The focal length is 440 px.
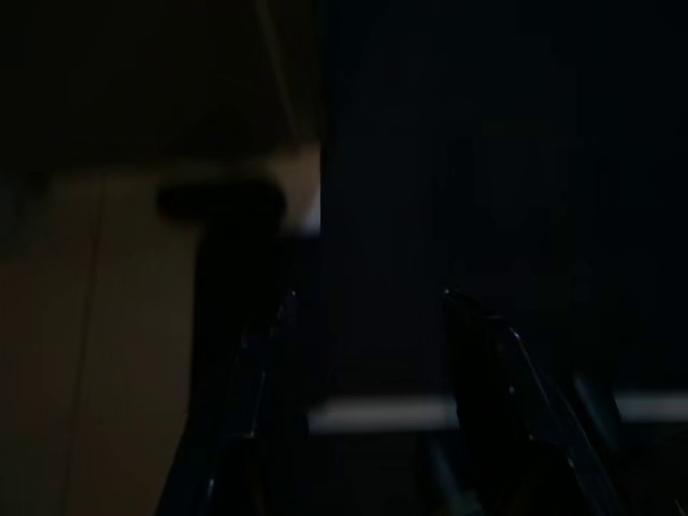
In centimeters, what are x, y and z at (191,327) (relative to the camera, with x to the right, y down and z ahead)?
(-24.8, 11.0, 70.0)

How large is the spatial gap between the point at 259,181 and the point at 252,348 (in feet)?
2.310

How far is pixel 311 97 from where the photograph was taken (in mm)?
620

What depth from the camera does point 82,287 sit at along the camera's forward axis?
73.7cm

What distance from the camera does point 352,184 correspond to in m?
0.747

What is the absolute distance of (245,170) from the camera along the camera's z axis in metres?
0.761

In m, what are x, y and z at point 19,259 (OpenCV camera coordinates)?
(-0.576, 0.002, 0.766)

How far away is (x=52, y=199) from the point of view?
79.1 centimetres

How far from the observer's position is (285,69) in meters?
0.550

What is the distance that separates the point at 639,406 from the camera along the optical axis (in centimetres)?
62.9

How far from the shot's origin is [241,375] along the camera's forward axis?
0.245 ft

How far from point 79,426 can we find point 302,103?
1.975 feet

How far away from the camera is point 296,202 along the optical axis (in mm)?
743

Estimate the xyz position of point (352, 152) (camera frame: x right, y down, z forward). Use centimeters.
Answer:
(0.9, -18.5, 76.3)
